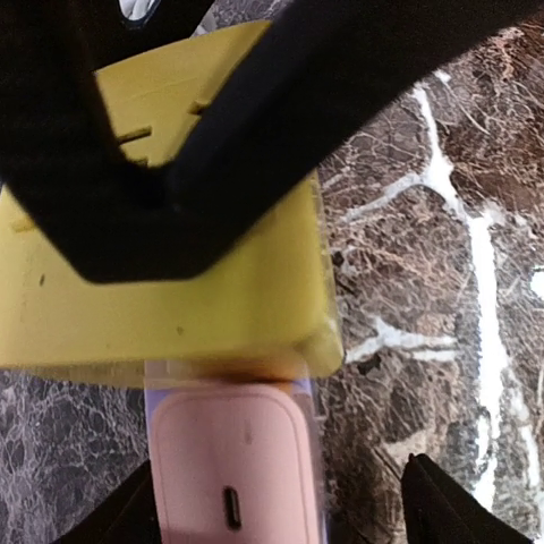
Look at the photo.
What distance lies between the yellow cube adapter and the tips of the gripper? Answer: It measures 67 mm.
